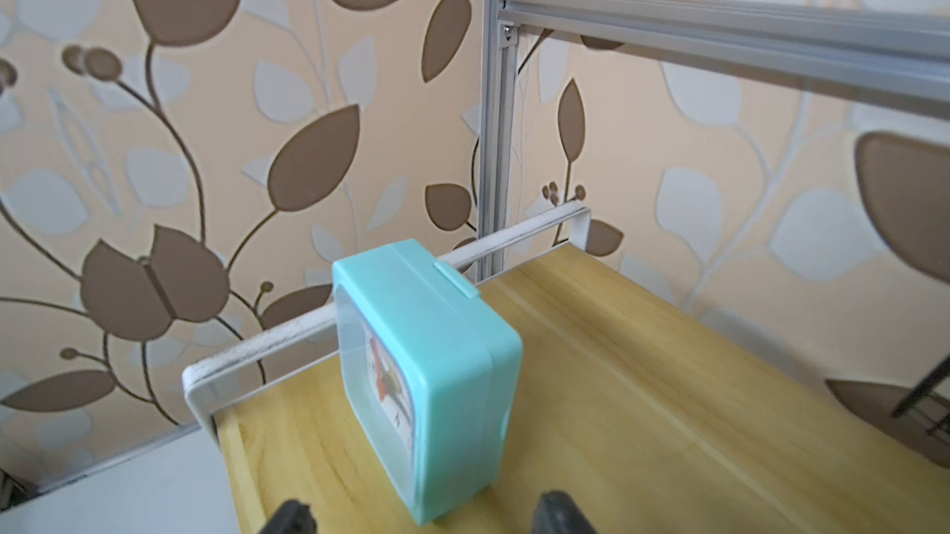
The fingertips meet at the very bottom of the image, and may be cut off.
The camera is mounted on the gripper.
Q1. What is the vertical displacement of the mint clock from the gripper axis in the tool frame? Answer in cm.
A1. 2.5 cm up

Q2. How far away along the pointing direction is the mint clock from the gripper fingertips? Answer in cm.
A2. ~1.5 cm

